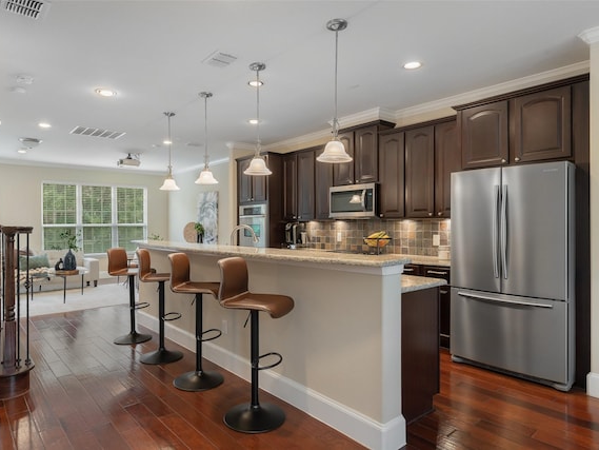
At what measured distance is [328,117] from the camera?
5.12m

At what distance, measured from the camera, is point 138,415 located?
262cm

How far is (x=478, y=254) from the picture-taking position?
3.53m

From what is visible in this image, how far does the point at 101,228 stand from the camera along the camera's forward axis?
30.8ft

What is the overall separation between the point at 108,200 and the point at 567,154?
30.5ft

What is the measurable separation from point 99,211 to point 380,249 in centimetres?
735

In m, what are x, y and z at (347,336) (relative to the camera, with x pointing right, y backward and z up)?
(0.30, -2.43, -0.69)

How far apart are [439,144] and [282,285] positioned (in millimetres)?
2585

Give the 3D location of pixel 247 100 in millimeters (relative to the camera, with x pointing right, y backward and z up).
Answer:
(-579, -4387, 1391)

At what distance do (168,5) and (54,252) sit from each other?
7.23 m

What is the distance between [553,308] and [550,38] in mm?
2056

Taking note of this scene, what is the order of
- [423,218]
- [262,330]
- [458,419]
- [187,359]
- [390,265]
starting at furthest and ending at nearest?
[423,218]
[187,359]
[262,330]
[458,419]
[390,265]

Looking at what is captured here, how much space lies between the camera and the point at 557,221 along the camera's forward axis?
3.10 metres

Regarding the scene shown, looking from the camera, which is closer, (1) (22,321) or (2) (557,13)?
(2) (557,13)

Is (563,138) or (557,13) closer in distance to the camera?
(557,13)

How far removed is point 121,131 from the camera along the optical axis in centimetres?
577

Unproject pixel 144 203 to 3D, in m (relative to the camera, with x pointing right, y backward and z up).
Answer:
(-4.03, -10.12, 0.55)

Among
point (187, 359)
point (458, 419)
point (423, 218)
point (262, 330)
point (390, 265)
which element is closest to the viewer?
point (390, 265)

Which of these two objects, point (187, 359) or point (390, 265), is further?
point (187, 359)

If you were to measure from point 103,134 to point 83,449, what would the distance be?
4.93 metres

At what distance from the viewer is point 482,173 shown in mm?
3511

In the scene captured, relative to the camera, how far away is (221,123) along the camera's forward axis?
17.7 feet

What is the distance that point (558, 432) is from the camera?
248cm
